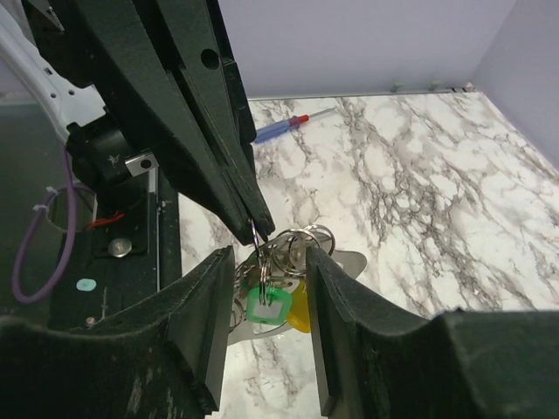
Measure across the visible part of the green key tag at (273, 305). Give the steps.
Actual size ≈ 2.0 cm
Edge pixels: (247, 302), (289, 308)
Size in pixels = √((289 − 247)² + (308 − 302)²) = 42 px
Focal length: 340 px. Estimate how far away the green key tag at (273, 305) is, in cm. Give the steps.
Depth = focal length × actual size ÷ size in pixels = 340 × 2.0 ÷ 42 = 16.2 cm
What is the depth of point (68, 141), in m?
0.39
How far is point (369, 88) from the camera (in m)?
0.80
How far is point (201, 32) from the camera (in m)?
0.15
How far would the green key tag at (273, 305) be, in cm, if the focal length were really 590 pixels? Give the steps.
Depth = focal length × actual size ÷ size in pixels = 590 × 2.0 ÷ 42 = 28.1 cm
